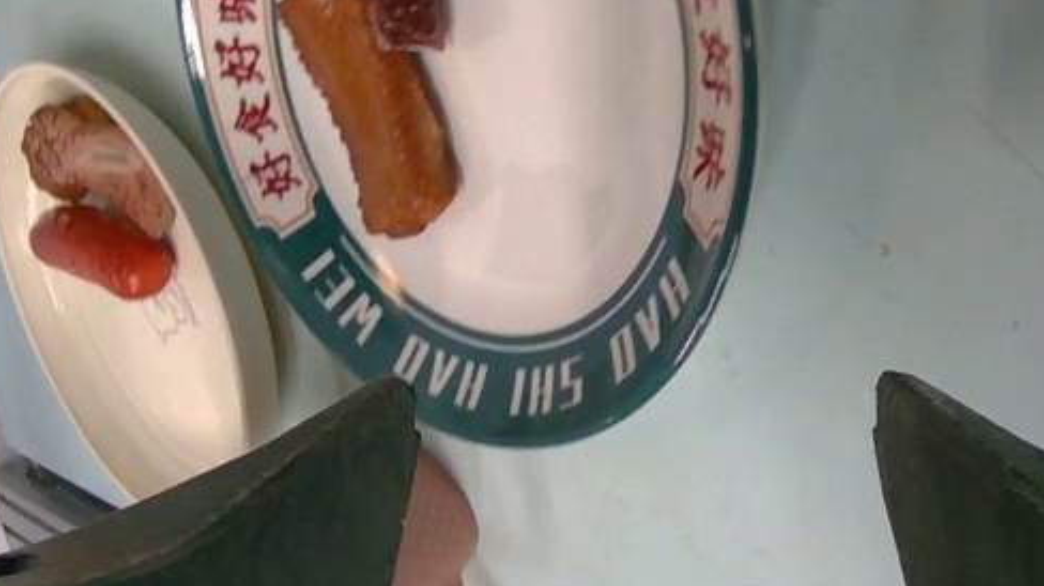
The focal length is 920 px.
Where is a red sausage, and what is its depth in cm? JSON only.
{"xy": [88, 242], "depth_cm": 35.8}
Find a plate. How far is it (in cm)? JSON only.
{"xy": [535, 309], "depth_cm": 24.6}
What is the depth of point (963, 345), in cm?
18.2
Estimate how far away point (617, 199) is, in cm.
22.2
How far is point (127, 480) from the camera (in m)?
0.419
